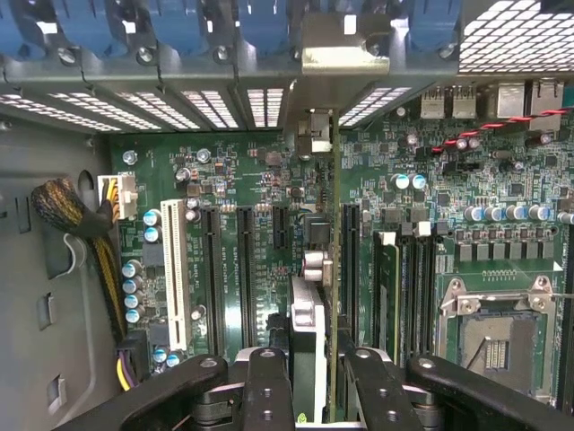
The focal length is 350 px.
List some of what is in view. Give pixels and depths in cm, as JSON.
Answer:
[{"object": "gpu", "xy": [308, 360], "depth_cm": 11.9}, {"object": "motherboard", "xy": [241, 170], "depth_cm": 20.4}]

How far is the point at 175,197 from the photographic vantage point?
0.204 m

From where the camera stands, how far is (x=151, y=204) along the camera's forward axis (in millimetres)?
204

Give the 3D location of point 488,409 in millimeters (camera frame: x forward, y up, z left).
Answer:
(82, -45, -48)

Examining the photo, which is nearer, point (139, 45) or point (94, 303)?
point (139, 45)

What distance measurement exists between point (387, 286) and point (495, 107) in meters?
0.110

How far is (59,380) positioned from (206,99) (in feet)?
0.464

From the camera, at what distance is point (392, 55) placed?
96mm

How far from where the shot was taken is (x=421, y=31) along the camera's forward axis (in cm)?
8.6

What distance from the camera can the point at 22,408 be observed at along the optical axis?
0.443ft

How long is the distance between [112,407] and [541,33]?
0.572ft

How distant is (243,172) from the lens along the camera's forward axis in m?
0.205

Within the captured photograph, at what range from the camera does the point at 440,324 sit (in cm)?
21.9

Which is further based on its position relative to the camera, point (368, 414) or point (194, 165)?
point (194, 165)

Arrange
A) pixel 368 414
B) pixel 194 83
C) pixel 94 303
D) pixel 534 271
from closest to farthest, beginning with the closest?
1. pixel 368 414
2. pixel 194 83
3. pixel 94 303
4. pixel 534 271

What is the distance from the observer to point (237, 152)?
203 mm

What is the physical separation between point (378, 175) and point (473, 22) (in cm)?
10.2

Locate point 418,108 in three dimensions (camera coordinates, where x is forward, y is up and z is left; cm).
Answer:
(19.3, 6.1, -7.3)
